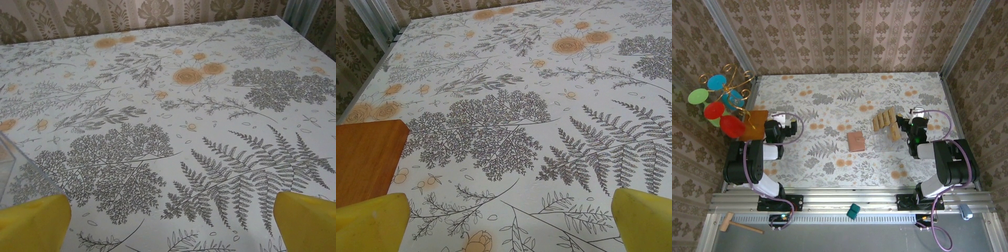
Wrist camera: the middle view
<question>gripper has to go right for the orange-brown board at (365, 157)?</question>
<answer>nope</answer>
